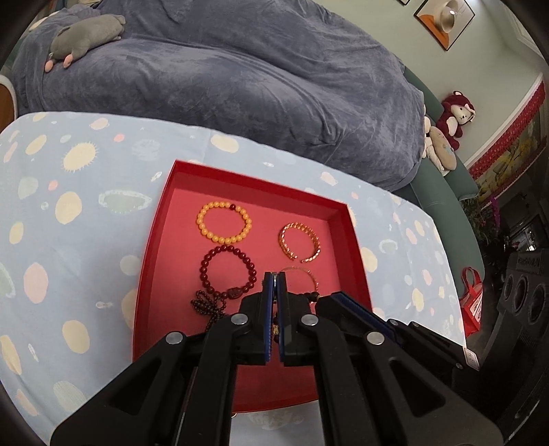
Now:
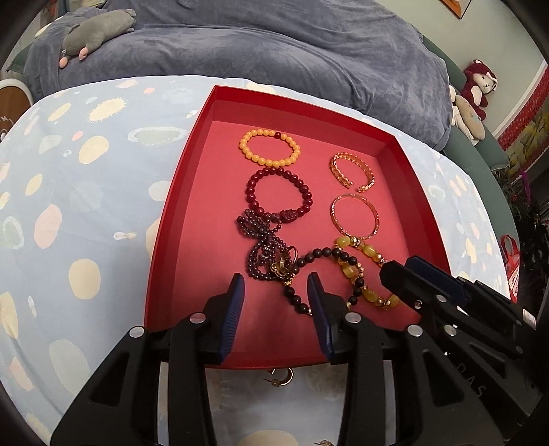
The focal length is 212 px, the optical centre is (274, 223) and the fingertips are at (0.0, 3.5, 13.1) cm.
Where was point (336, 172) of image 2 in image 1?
[283, 245]
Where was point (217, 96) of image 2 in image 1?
[178, 170]
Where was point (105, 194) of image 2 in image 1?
[83, 262]
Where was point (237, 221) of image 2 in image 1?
[192, 301]
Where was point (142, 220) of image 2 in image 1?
[117, 292]
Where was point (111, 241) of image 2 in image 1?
[94, 308]
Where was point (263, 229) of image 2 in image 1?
[212, 309]
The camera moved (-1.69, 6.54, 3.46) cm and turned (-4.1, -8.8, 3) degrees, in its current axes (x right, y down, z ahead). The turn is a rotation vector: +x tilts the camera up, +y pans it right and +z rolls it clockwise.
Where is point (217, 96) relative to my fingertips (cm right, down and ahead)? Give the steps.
Match in image 1: (178, 170)
Lens distortion: too large to triangulate
Depth by eye ≈ 19.5 cm
Right of the camera ≈ -6.3 cm
Down from the camera ≈ -13.8 cm
Offset = (right, down, depth) - fingertips = (-6.3, -13.8, 19.5) - (0.0, 3.5, 13.1) = (-6.3, -17.3, 6.4) cm
Between the fingers? no
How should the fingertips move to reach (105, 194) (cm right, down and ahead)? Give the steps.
Match in image 1: (83, 262)
Lens distortion: too large to triangulate
Depth by eye ≈ 14.7 cm
Right of the camera ≈ -15.5 cm
Down from the camera ≈ -2.6 cm
Offset = (right, down, depth) - fingertips = (-15.5, -2.6, 14.7) - (0.0, 3.5, 13.1) = (-15.5, -6.1, 1.6) cm
Between the fingers? no
